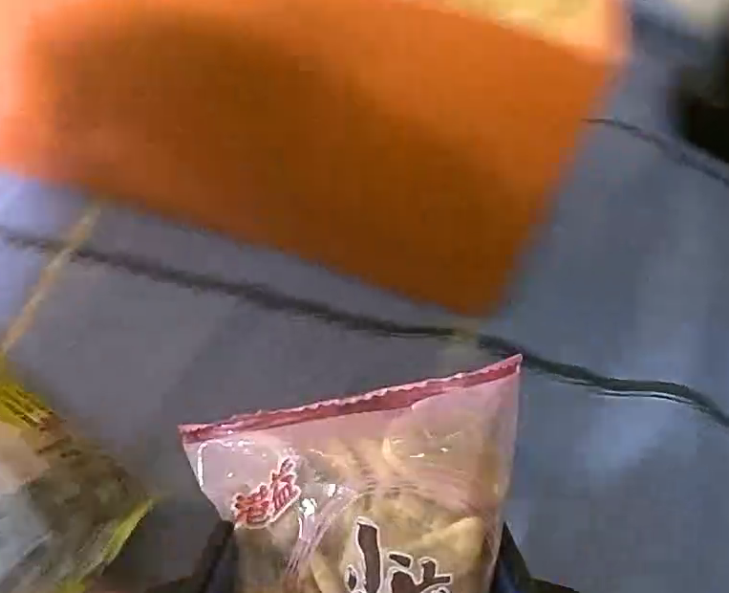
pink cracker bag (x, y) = <368, 575>
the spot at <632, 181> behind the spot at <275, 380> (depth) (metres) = 0.086
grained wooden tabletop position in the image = Not visible.
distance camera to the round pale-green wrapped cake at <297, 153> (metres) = Not in the image.
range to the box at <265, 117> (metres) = 0.162
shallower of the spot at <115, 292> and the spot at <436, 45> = spot at <436, 45>
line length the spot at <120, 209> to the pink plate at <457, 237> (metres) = Not visible.
